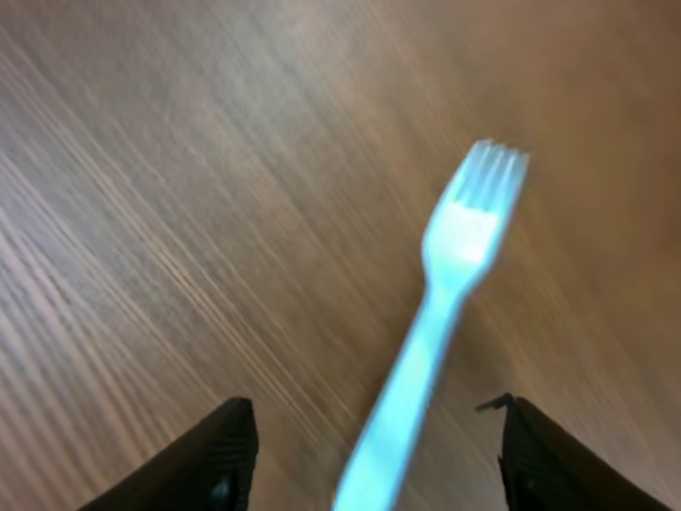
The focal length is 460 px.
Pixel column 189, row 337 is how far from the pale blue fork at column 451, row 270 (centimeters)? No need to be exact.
It comes to 10 centimeters.
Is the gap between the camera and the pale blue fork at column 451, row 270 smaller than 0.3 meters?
Yes.
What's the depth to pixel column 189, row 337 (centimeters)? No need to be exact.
The depth is 18 centimeters.
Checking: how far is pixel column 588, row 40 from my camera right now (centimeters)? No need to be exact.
That's 17 centimeters.
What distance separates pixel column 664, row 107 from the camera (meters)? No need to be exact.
It's 0.17 meters away.
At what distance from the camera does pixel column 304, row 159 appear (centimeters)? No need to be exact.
Approximately 18 centimeters.
